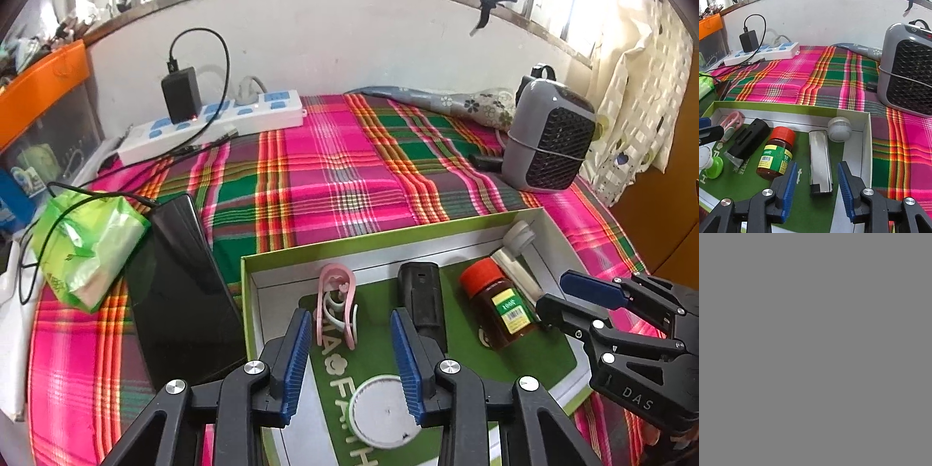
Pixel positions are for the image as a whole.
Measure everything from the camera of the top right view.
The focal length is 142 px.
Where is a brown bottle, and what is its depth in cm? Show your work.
Pixel: (776, 153)
Endpoints: (763, 148), (791, 159)
Size in the image = sqrt((791 - 763)**2 + (159 - 148)**2) = 30 px
Physical size ~ 3.0 cm
Distance from the camera = focal length * physical size / size in the image = 142 * 3.0 / 30 = 14.2 cm
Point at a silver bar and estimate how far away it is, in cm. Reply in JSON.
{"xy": [820, 159], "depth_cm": 14.6}
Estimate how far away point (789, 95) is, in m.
0.233
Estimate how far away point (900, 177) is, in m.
0.135
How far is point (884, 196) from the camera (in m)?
0.125
